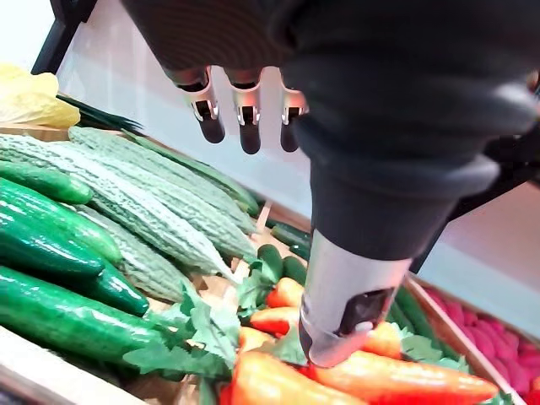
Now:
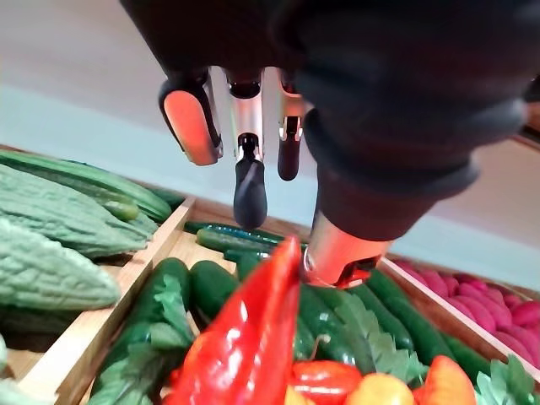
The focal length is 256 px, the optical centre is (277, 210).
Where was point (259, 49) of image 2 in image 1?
on the gripper
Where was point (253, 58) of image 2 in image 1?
on the gripper
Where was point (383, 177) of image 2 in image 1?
on the gripper
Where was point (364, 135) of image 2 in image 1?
on the gripper
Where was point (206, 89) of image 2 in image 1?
on the gripper
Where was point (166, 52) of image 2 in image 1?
on the gripper
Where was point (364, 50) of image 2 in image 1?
on the gripper
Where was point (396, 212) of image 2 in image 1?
on the gripper
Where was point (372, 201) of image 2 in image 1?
on the gripper
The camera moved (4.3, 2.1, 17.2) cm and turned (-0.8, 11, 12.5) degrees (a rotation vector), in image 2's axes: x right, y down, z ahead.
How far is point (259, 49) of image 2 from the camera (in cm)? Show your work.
Match in image 1: it moves with the camera, so can't triangulate
Depth by eye ≈ 7.0 cm
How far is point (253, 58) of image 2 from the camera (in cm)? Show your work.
Match in image 1: it moves with the camera, so can't triangulate
Depth by eye ≈ 7.4 cm
